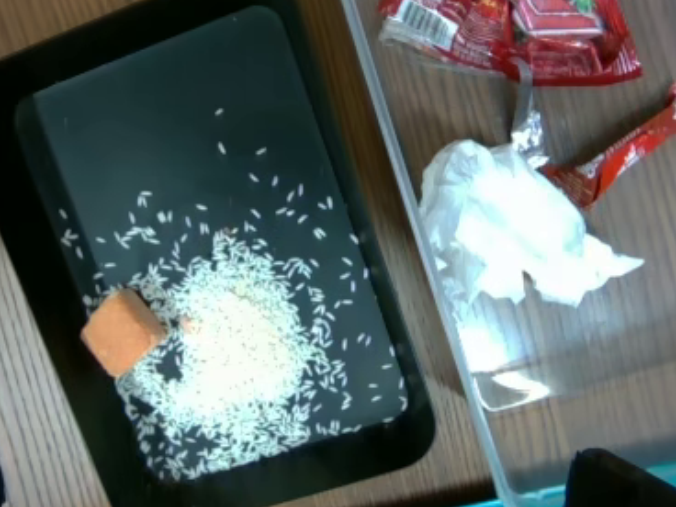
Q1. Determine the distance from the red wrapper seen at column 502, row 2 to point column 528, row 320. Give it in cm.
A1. 16.9

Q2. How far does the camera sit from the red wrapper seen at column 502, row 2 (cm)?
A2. 30.3

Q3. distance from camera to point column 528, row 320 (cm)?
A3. 34.7

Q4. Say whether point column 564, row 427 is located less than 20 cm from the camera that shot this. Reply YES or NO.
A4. NO

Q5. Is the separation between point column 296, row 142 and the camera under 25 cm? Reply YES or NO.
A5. NO

